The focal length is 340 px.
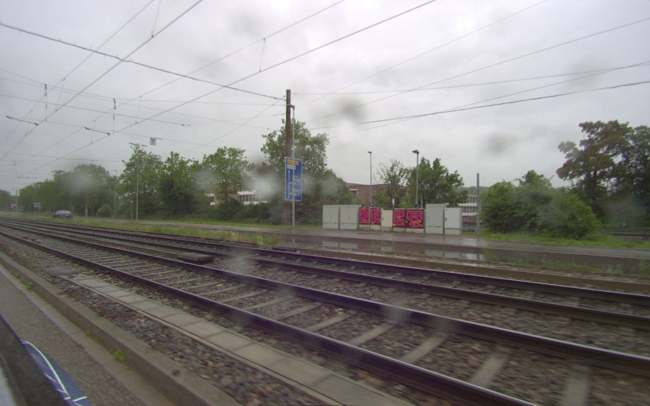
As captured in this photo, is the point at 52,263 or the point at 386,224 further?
the point at 386,224

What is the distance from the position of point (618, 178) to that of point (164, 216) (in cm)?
6252

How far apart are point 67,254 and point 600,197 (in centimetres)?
3822

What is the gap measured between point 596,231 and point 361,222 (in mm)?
11888

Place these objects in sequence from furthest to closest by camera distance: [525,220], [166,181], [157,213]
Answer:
[157,213] > [166,181] > [525,220]

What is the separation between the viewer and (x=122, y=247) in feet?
43.5

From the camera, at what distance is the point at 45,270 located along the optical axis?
7418mm

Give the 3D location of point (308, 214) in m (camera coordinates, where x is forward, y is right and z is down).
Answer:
(43.23, -1.50, 1.61)

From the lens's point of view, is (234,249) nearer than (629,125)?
Yes

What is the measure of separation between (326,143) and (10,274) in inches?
1594

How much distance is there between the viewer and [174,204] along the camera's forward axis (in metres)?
58.6

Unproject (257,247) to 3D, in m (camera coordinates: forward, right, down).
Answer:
(13.15, -2.45, 1.71)

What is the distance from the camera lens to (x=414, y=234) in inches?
753

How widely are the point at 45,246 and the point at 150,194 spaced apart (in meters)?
55.1

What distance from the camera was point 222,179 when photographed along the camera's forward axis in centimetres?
4966

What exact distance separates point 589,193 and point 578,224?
18.7 metres

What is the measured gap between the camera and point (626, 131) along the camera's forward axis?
100 ft

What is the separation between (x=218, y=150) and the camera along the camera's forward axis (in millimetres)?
51165

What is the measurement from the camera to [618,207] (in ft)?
96.0

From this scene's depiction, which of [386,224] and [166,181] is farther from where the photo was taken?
[166,181]

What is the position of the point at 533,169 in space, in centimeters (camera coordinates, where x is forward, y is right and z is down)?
(1835, 1158, -171)

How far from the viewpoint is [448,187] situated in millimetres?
34716

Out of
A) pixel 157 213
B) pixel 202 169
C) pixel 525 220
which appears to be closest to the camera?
pixel 525 220
